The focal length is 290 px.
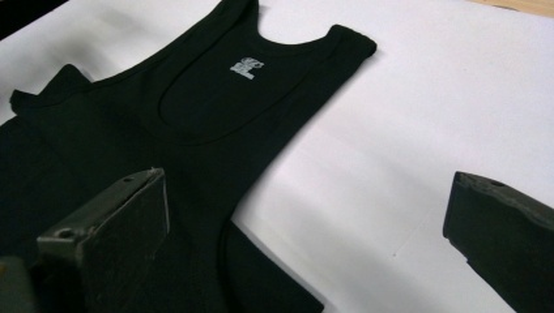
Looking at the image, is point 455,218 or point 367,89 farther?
point 367,89

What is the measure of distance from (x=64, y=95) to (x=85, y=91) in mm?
22

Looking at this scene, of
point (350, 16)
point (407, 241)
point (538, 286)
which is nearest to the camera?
point (538, 286)

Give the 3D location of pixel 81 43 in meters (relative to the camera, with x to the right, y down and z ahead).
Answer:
(-0.265, -0.154, 0.383)

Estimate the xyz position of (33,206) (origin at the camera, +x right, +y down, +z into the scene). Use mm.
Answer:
(-210, 43, 243)

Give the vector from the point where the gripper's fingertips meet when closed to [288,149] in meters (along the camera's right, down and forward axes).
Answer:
(0.000, -0.012, 0.107)

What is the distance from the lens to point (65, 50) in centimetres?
38.4

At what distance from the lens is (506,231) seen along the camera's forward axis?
0.069 m

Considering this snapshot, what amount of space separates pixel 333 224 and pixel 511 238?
0.117 meters

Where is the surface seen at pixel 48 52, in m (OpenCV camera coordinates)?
(-0.316, -0.144, 0.391)

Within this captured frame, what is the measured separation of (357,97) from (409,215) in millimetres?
104

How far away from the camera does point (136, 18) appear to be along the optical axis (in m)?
0.386

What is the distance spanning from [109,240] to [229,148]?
0.167 m

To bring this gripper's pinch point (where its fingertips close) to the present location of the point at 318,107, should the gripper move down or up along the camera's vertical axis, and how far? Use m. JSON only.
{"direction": "up", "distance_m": 0.046}

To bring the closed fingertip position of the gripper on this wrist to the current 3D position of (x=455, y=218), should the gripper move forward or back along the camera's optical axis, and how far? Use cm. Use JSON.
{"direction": "back", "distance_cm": 2.6}

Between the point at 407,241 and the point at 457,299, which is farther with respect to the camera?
the point at 407,241

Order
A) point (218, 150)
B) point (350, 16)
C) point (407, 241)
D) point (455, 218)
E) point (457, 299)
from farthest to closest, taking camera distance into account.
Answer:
point (350, 16)
point (218, 150)
point (407, 241)
point (457, 299)
point (455, 218)

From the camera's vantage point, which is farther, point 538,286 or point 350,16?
point 350,16

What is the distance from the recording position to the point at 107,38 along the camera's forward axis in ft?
1.229

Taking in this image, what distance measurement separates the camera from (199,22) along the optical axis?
1.105 ft

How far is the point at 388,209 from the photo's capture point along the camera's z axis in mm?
179

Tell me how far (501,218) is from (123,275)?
9.3 cm

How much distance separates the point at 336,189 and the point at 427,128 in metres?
0.081

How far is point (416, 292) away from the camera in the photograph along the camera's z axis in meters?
0.152

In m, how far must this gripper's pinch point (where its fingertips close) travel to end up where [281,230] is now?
0.085

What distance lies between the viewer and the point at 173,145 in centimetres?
24.2

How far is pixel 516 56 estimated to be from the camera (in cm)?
21.9
